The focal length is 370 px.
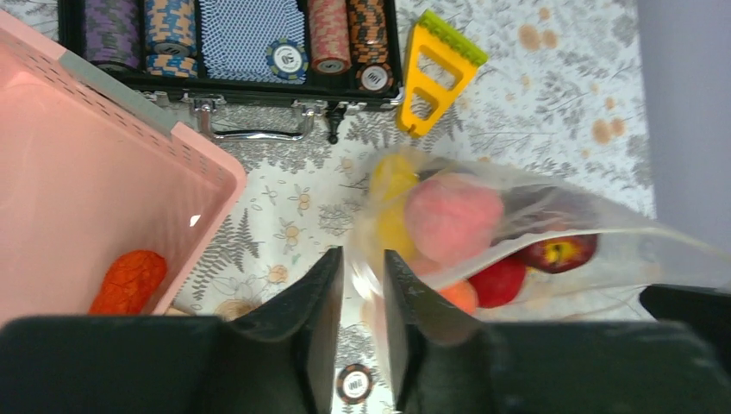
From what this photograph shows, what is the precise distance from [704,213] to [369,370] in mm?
566

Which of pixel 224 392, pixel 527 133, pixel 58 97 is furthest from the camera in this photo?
pixel 527 133

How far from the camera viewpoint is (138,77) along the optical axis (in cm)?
29.9

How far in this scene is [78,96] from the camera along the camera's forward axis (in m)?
0.297

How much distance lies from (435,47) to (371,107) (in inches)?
5.04

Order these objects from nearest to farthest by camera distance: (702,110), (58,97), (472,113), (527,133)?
(58,97), (472,113), (527,133), (702,110)

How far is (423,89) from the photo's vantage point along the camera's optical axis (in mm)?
431

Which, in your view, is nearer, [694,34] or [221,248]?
[221,248]

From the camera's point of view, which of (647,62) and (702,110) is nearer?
(702,110)

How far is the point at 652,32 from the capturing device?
0.618 m

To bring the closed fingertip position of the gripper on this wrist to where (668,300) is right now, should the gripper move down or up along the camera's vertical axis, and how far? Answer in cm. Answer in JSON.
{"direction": "down", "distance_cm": 2.9}

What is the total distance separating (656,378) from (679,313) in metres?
0.217

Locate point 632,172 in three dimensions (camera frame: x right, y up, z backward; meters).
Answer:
(0.418, 0.060, -0.579)

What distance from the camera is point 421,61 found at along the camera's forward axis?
0.450 metres

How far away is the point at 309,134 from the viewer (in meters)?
0.375

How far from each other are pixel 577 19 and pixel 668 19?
17.5 cm

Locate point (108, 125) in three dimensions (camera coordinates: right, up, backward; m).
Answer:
(-0.227, 0.075, -0.320)

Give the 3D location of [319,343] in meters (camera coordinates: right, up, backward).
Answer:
(-0.012, -0.033, -0.091)

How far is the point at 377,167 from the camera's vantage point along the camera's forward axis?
1.333 ft

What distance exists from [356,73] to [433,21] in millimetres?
116

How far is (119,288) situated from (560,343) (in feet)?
1.088

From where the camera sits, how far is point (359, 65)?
1.307 ft

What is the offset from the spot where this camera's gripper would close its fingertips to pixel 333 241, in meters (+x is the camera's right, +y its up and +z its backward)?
(-0.034, -0.014, -0.240)

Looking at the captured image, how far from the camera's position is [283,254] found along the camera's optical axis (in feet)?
1.206

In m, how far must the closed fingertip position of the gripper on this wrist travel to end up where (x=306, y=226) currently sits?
0.238

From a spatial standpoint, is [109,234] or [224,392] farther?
[109,234]

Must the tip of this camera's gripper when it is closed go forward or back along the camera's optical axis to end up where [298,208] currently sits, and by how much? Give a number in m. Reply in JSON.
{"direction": "forward", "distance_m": 0.229}
